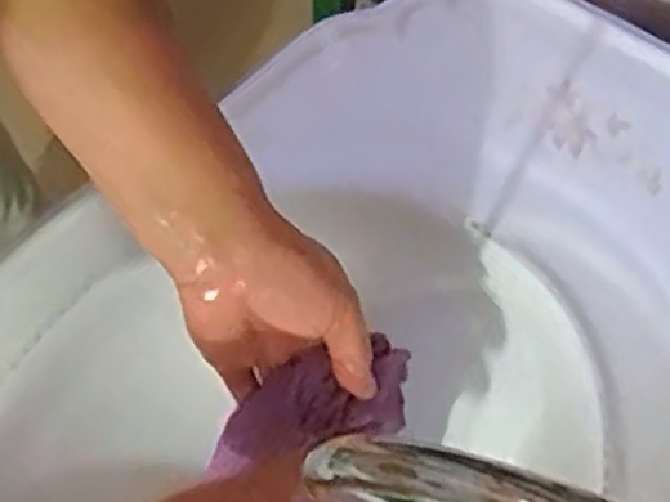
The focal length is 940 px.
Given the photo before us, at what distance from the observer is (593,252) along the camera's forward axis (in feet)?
1.840

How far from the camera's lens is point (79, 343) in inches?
21.01

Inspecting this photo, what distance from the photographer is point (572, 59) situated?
592 mm

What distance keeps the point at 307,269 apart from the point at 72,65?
13.9 cm

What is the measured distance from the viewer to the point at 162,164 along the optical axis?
1.350 feet

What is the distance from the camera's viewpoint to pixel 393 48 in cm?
59.2

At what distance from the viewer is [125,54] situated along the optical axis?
1.301 feet

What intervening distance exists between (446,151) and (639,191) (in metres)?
0.120

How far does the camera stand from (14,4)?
382mm

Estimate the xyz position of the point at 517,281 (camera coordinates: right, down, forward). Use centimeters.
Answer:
(10.9, 1.7, 56.5)

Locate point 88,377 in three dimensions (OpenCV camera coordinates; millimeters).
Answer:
(-138, 69, 533)

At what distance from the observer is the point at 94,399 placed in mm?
532

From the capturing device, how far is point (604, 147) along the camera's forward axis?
57.9 cm

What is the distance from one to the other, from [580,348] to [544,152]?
0.392ft

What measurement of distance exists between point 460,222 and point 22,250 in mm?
255

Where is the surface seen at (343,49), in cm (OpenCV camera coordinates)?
(0.5, -12.9, 59.0)

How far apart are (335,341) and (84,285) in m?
0.162

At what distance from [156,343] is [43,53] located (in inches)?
7.80
